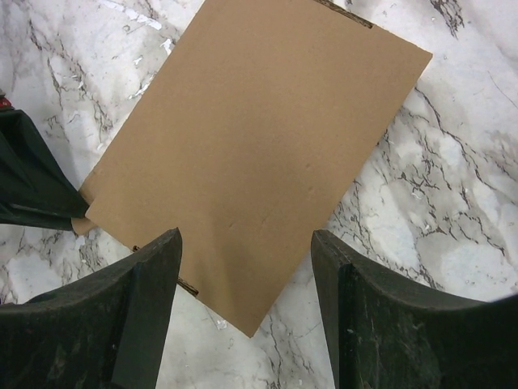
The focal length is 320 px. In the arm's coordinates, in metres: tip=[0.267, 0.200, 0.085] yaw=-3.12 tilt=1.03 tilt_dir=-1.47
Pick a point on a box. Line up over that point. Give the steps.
Box: at (259, 154)
Where the gripper would land: (256, 236)
Error right in the picture ~ 0.002 m
Error up in the picture ~ 0.049 m
Picture right, in the arm's axes = (cos(yaw), sin(yaw)) = (cos(-3.12), sin(-3.12)) = (-1.000, -0.022)
Picture up, in the arm's axes = (-sin(yaw), cos(yaw)) = (0.022, -1.000)
Move = error right * picture right + error up * picture up = 0.002 * (-1.000, -0.022) + 0.049 * (0.022, -1.000) = (-0.001, -0.049) m
Goal = tip + move = (0.267, 0.200) + (-0.001, -0.049) = (0.266, 0.151) m
Length of the move = sqrt((-0.001)**2 + (-0.049)**2) = 0.049 m
Lined up before moving (within 0.02 m)? 0.049 >= 0.02, so no
